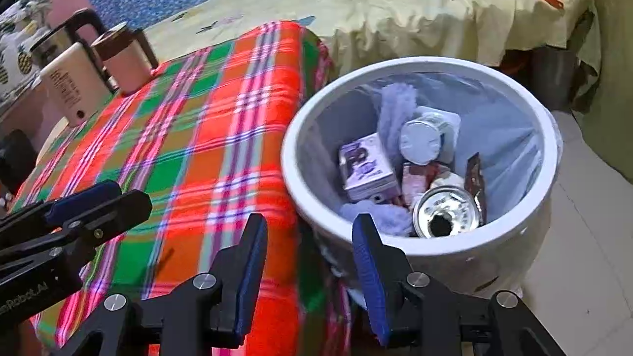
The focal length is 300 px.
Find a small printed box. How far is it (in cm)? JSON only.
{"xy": [366, 168], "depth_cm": 30.0}
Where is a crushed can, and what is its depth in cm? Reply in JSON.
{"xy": [447, 212], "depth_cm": 18.9}
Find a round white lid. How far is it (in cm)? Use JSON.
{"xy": [422, 142], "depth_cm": 29.6}
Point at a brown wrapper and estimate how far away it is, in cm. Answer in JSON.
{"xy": [474, 176], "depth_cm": 27.2}
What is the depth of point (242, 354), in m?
0.144
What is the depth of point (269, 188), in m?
0.240
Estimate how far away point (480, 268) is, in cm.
17.8
